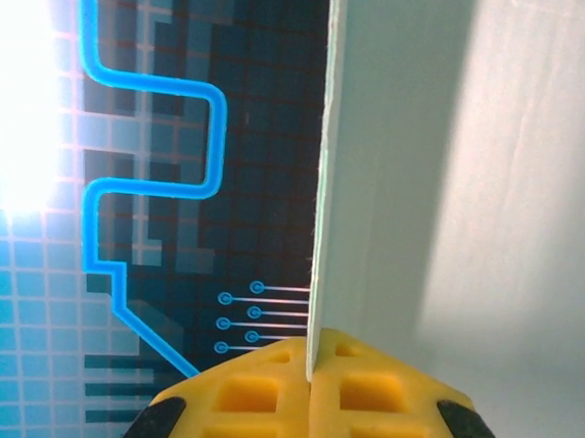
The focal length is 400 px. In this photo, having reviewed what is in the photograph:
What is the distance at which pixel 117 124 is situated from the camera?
0.437 m

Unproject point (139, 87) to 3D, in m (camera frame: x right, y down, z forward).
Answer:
(-0.164, -0.142, 0.428)

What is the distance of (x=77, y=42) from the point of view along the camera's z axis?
408 mm

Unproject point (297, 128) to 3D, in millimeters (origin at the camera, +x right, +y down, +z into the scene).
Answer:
(6, -106, 460)

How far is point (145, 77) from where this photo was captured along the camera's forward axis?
42.5 cm

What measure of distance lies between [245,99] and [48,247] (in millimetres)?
287

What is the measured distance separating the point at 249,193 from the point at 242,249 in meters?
0.072

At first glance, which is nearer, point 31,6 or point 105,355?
point 31,6

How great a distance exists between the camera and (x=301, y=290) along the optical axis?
0.525 meters

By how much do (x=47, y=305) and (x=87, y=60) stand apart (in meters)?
0.294

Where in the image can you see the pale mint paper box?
[468, 169]

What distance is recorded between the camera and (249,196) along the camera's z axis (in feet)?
1.570

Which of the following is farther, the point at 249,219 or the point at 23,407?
the point at 23,407

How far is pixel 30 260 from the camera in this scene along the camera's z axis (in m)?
0.472

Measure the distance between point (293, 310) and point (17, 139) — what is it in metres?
0.376

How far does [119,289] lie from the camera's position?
0.496 meters

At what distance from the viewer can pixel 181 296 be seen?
50.9 centimetres

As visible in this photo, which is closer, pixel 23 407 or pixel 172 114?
pixel 172 114
